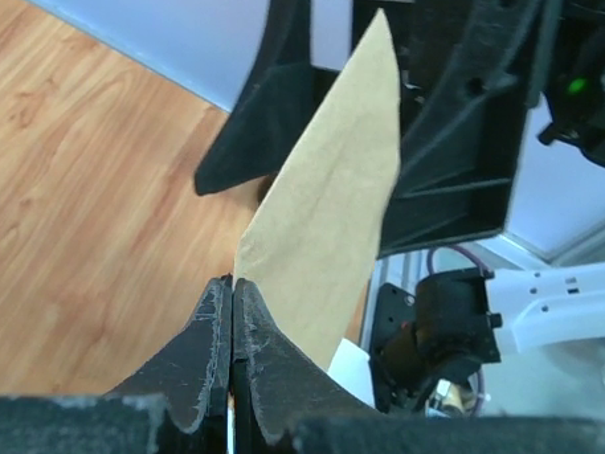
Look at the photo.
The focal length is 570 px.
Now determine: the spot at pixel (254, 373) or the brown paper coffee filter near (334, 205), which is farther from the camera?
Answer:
the brown paper coffee filter near (334, 205)
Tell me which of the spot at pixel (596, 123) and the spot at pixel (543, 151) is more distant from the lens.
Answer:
the spot at pixel (543, 151)
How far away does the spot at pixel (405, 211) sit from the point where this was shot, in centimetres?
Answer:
approx. 22.4 centimeters
